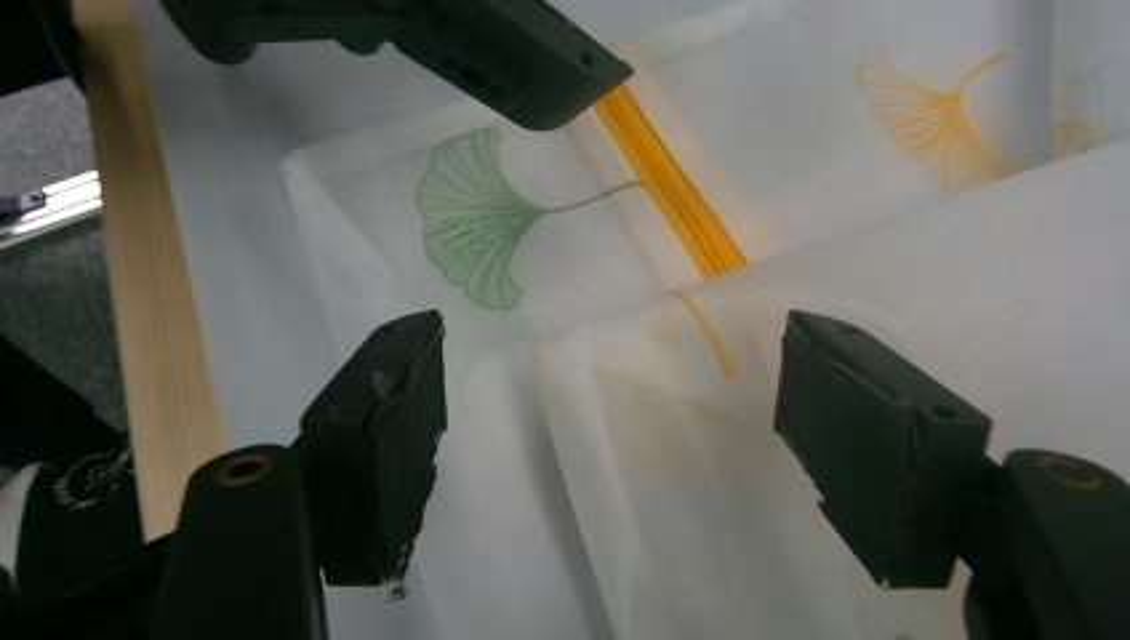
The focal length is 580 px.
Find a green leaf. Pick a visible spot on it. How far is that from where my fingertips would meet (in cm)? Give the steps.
Where the fingertips would meet: at (609, 353), depth ≈ 11.2 cm
Green leaf: at (475, 228), depth ≈ 15.6 cm
Forward = object depth - fingertip depth = 15.6 - 11.2 = 4.4 cm
Right of the fingertips ≈ -3.3 cm
Down from the fingertips ≈ -3.1 cm
Straight-line distance = √(forward² + right² + down²) = √(4.4² + (-3.3)² + (-3.1)²) = 6.3 cm
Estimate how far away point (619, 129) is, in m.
0.17
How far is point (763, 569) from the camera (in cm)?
11.8
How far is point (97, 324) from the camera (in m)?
0.80
